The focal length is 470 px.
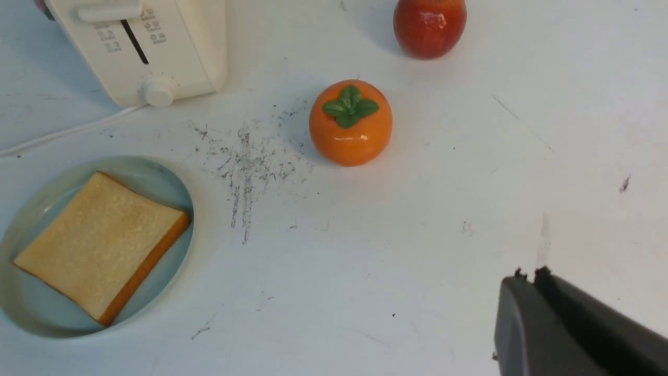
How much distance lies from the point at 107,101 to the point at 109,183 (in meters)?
0.15

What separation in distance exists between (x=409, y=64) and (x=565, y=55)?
17.3 cm

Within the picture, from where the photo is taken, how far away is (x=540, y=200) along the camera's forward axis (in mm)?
442

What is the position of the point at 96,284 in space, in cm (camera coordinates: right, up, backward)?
(-21.7, -7.7, -41.7)

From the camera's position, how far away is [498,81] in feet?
1.72

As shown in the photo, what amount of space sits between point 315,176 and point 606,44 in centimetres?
36.3

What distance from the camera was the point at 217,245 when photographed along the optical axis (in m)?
0.45

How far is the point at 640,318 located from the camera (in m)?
0.38

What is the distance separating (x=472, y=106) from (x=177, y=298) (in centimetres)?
35.2

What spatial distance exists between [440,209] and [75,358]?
34.5cm

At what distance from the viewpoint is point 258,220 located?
45.9cm

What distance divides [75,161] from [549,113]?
50.8 centimetres

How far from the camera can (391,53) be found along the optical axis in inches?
22.16

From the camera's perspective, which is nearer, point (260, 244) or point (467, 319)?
point (467, 319)

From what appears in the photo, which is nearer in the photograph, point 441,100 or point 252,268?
point 252,268

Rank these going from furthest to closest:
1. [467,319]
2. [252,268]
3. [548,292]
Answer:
[252,268] > [467,319] > [548,292]

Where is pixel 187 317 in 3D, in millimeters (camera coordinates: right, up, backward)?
(-137, -105, -414)

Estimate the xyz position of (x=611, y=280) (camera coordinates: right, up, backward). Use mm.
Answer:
(222, -69, -396)

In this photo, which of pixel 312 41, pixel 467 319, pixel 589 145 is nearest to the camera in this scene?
pixel 467 319

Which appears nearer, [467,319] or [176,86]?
[467,319]

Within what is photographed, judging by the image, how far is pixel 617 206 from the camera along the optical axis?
0.43 meters

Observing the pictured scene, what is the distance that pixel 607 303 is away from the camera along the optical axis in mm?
387

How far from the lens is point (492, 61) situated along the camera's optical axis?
0.54m
